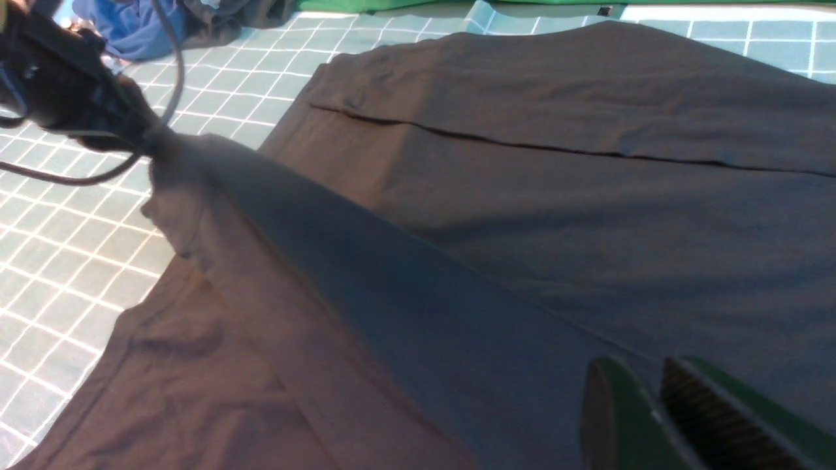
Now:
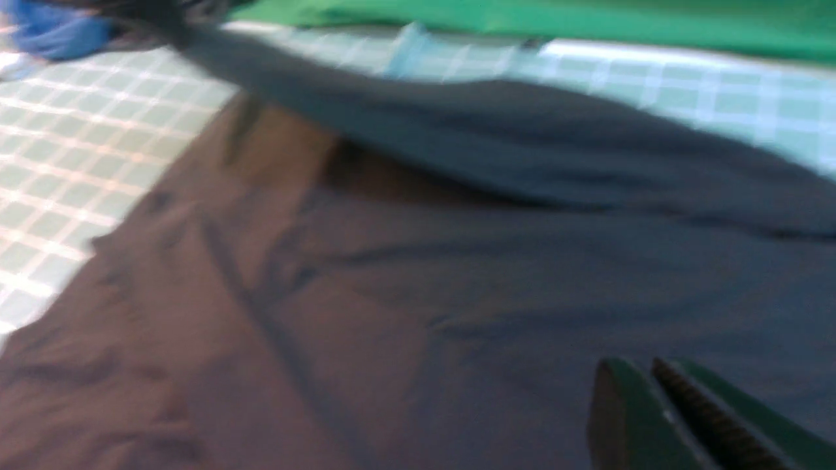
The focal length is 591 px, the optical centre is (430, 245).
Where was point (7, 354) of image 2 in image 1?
[118, 331]
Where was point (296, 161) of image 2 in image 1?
[377, 140]
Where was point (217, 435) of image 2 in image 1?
[322, 402]
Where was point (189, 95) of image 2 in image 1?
[269, 84]
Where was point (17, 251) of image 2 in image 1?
[122, 238]
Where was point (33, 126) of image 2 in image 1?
hidden
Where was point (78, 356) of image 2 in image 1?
[186, 331]
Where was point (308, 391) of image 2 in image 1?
[406, 359]
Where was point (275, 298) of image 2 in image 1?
[366, 272]
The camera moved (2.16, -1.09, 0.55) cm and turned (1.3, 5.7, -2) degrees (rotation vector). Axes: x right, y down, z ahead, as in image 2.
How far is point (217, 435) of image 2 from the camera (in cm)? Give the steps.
Match in image 1: (322, 402)
Lens distortion: small
Without the rotation = (322, 402) rotated by (-1.3, -5.7, 2) degrees = (253, 415)
Disparity in x = 253 − 217 = 36 px
Pixels from centre = 253 − 430 = -177 px
Depth = (focal length × move right − pixels from centre × move ahead) ÷ disparity = (591 × 2.16 − (-177) × 0.55) ÷ 36 = (1276.56 − (-97.35)) ÷ 36 = 1373.91 ÷ 36 = 38.2 cm
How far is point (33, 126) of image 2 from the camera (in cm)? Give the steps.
Match in image 1: hidden, so can't triangulate
Estimated depth ≈ 69.3 cm
